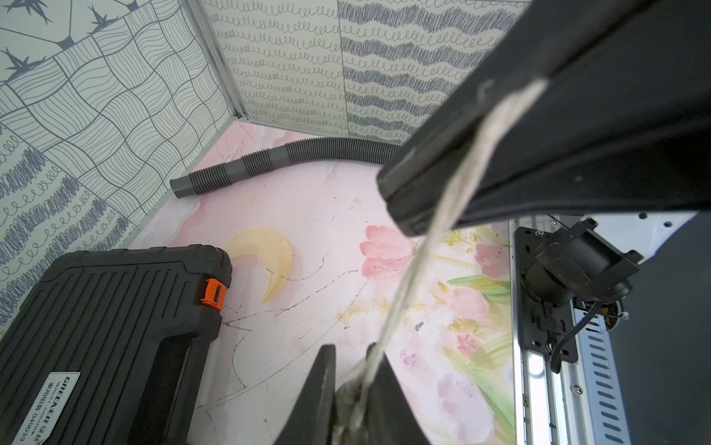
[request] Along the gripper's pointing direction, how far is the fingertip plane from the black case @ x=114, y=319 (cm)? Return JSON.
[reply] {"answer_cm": 18.6}
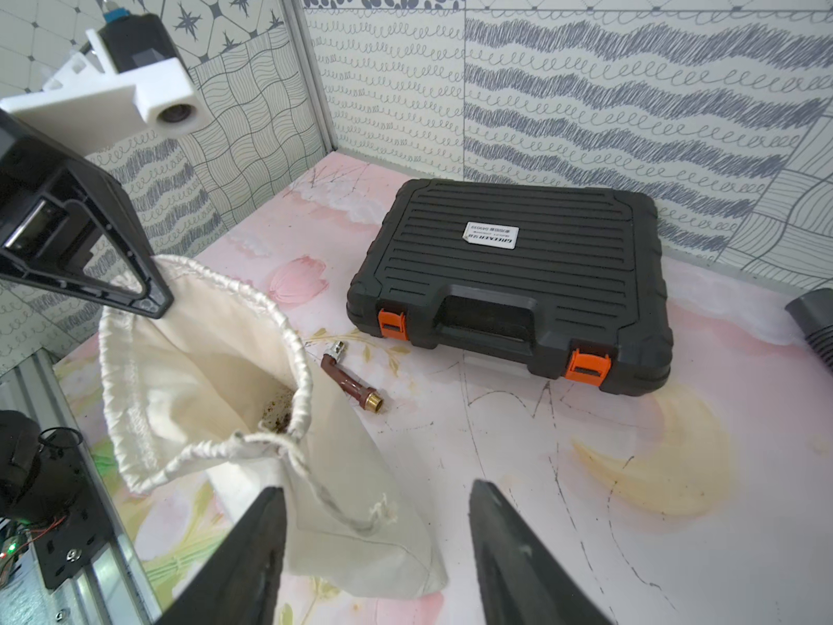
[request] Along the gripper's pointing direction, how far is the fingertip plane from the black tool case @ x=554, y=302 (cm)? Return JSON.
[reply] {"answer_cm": 29.8}
